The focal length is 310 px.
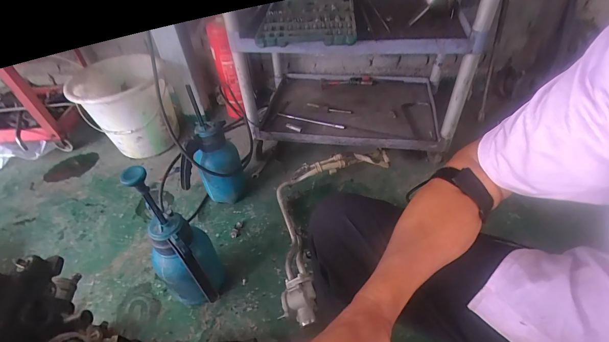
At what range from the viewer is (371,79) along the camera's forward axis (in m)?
1.329

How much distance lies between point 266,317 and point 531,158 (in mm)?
678

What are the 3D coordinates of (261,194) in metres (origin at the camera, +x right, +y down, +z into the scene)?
(-0.146, 0.081, 1.059)

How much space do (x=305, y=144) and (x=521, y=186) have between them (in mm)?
836

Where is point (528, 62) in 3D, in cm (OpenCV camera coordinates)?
(89.7, -43.7, 123.8)

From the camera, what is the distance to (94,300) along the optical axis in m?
0.821

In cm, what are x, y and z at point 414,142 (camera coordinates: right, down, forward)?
(36.3, -9.4, 102.4)

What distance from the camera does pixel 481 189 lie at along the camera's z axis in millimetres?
345

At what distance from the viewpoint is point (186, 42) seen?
1.134 meters

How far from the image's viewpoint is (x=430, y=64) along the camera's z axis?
141.2 cm

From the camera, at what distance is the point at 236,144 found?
1.291 metres

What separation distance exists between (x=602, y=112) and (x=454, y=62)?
1326mm

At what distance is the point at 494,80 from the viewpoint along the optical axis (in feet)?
4.010

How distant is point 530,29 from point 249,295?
4.852 ft

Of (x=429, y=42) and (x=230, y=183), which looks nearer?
(x=429, y=42)

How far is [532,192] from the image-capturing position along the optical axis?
1.024 ft

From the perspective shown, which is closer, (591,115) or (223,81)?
(591,115)

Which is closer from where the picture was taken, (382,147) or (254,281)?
(254,281)

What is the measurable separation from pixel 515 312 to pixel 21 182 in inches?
57.38

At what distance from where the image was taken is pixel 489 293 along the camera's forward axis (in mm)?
333

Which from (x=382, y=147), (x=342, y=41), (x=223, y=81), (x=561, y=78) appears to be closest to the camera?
(x=561, y=78)

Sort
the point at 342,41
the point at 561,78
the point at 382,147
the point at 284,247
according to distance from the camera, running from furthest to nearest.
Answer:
the point at 382,147 > the point at 284,247 > the point at 342,41 > the point at 561,78

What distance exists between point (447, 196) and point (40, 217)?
120.3 centimetres
